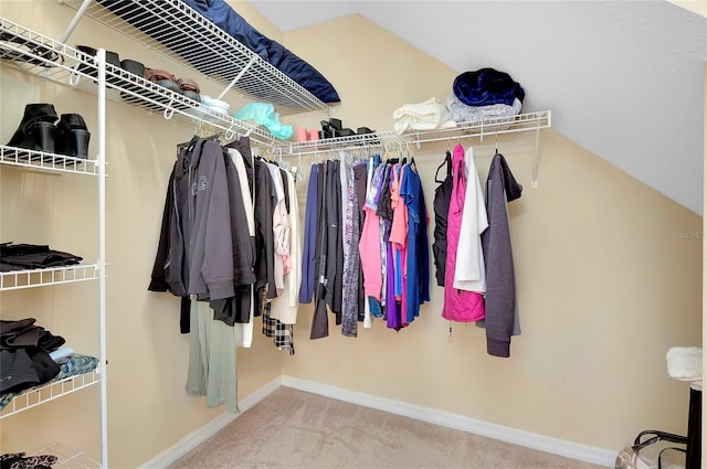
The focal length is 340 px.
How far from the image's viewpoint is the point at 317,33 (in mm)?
2488

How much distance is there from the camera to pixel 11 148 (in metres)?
0.97

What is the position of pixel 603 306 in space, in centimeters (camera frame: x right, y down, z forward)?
(136, 39, 186)

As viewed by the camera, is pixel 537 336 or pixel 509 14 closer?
pixel 509 14

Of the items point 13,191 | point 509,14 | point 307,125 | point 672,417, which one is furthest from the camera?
point 307,125

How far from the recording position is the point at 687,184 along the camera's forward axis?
62.0 inches

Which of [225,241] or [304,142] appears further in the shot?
[304,142]

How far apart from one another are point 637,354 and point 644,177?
93 cm

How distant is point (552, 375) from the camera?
195 centimetres

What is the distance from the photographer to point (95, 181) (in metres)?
1.42

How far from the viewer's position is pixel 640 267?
179 cm

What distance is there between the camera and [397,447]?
1.97 m

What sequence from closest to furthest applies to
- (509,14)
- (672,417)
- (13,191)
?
1. (13,191)
2. (509,14)
3. (672,417)

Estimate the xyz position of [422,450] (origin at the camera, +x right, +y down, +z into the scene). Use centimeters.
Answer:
(39, 123, 194)

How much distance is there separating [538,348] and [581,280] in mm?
456

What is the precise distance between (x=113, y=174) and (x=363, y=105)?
1.55 meters

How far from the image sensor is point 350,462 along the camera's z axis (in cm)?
184

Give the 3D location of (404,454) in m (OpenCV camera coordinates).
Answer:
(0.29, 1.24, 1.92)

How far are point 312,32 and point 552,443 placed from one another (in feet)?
10.1

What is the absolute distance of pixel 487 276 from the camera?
164 centimetres

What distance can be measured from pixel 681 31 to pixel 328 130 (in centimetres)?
163

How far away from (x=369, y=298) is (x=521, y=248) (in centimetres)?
95

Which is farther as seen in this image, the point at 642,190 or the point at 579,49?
the point at 642,190
